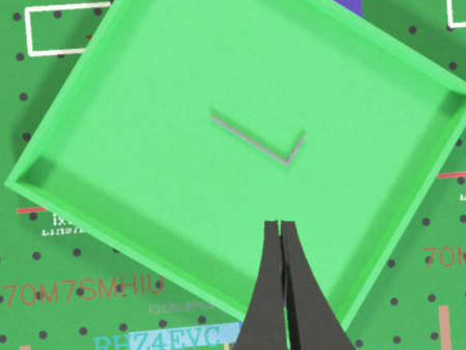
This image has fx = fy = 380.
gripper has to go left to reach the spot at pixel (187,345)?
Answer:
yep
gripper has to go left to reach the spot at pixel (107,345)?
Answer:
yep
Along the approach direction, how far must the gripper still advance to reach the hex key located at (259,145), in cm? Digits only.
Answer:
11.6
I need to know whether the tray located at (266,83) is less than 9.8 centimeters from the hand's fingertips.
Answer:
nope
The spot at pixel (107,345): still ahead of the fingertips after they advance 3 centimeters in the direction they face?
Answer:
yep
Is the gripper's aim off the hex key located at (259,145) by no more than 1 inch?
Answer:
yep
